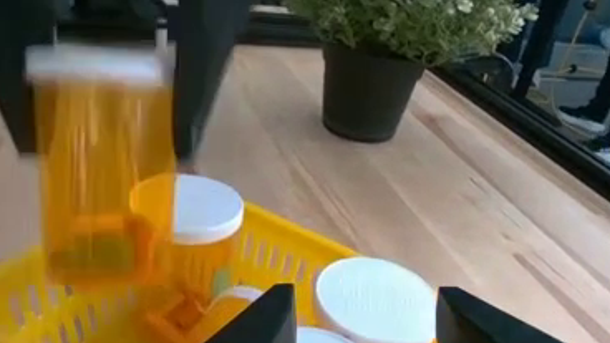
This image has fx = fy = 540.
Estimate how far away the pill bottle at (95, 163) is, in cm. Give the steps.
Real size ≈ 3.6 cm
Edge pixels: (40, 167), (172, 159)
Apparent size = √((172 − 40)² + (167 − 159)²) = 132 px
Depth = focal length × real size ÷ apparent size = 540 × 3.6 ÷ 132 = 14.7 cm
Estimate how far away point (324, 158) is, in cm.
42.0
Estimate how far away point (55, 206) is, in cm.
14.8
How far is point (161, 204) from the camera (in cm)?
16.3
